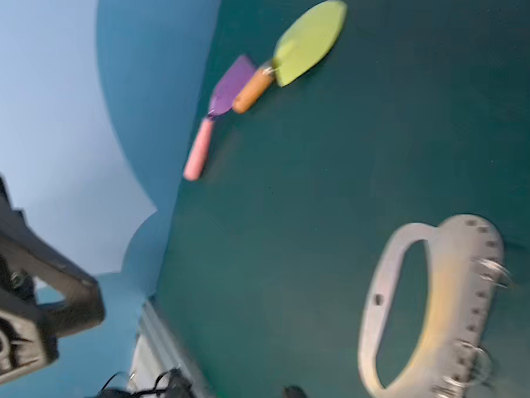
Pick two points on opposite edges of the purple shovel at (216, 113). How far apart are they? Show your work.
True size ≈ 20.2 cm
Opposite edges: (183, 175), (247, 57)
Apparent size = √((247 - 183)² + (175 - 57)²) = 134 px
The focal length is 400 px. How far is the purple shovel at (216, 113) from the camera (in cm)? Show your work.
Distance from the camera = focal length · true size / apparent size = 400 · 20.2 / 134 = 60.3 cm
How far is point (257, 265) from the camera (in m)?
0.46
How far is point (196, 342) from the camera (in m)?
0.56
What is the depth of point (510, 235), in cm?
23.0
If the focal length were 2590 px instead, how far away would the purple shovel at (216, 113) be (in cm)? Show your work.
Distance from the camera = focal length · true size / apparent size = 2590 · 20.2 / 134 = 390.4 cm
